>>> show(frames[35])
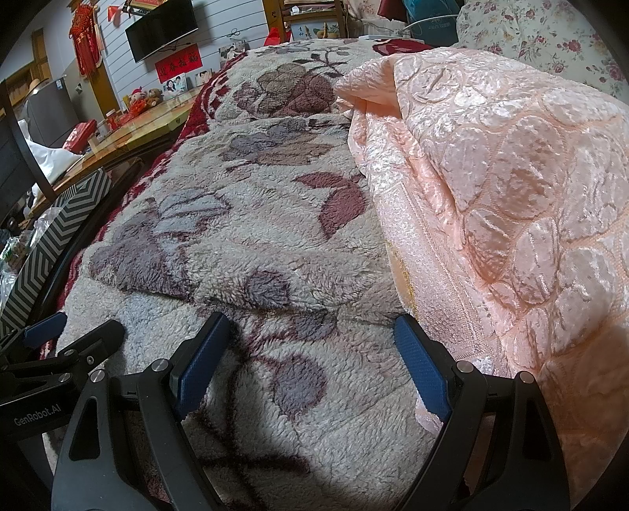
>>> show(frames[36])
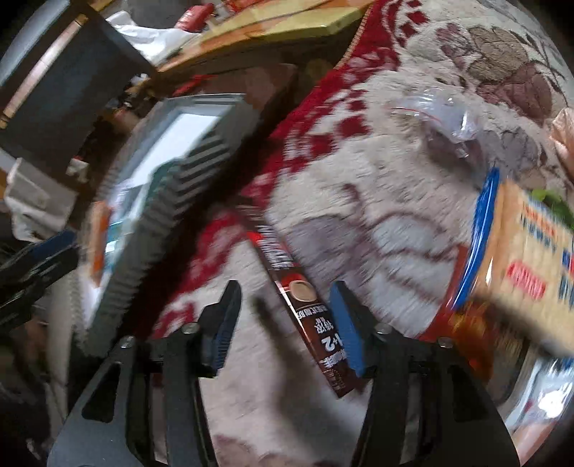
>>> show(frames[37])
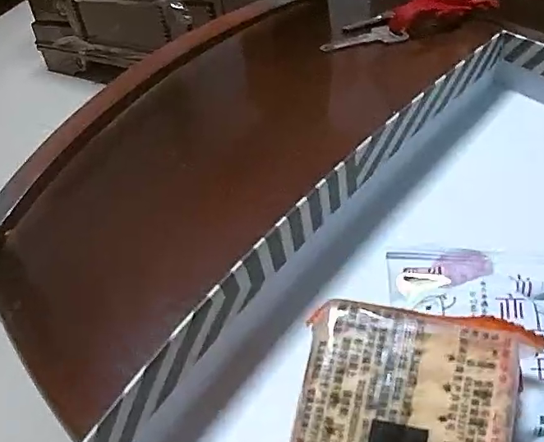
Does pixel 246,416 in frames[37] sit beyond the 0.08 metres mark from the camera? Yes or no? yes
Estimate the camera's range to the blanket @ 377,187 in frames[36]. 0.135 metres
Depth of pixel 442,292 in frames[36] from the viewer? 0.098 metres
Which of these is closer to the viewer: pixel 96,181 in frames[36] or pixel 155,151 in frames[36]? pixel 155,151 in frames[36]
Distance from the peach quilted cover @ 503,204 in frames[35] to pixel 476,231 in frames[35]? 0.021 metres
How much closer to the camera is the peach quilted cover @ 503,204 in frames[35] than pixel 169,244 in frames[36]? 0.111 metres
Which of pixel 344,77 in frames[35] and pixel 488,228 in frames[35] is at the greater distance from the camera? pixel 344,77 in frames[35]
